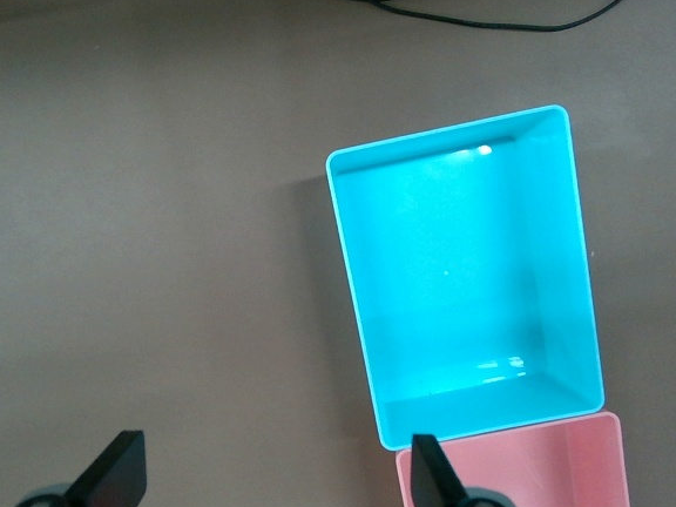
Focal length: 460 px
Forward gap along the gripper's axis between gripper tips and the blue bin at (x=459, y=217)?

393 mm

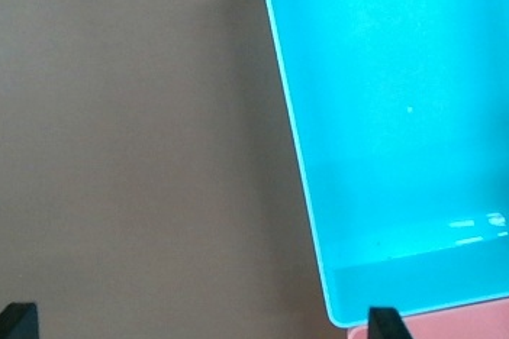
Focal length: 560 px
Forward gap along the gripper's axis between gripper tips and the blue bin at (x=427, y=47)?

395 mm

